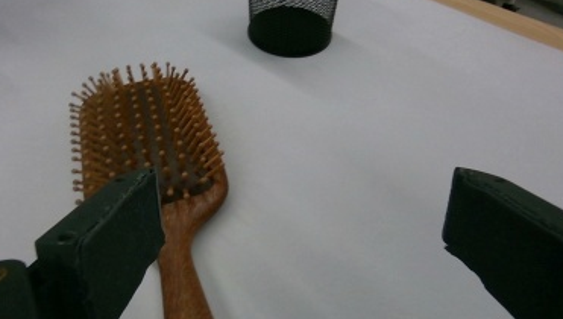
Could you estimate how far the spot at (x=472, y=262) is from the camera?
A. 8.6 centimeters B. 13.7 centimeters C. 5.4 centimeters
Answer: A. 8.6 centimeters
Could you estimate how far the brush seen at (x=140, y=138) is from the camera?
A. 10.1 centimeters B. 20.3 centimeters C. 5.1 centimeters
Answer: B. 20.3 centimeters
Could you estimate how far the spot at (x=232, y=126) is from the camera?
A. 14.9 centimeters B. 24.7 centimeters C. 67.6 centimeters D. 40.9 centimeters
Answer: B. 24.7 centimeters
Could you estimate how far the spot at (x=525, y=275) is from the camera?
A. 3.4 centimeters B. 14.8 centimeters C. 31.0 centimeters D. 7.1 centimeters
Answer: D. 7.1 centimeters
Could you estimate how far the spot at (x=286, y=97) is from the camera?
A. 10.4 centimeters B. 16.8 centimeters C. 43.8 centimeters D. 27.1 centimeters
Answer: D. 27.1 centimeters
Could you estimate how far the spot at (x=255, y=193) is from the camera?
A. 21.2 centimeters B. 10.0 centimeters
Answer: A. 21.2 centimeters
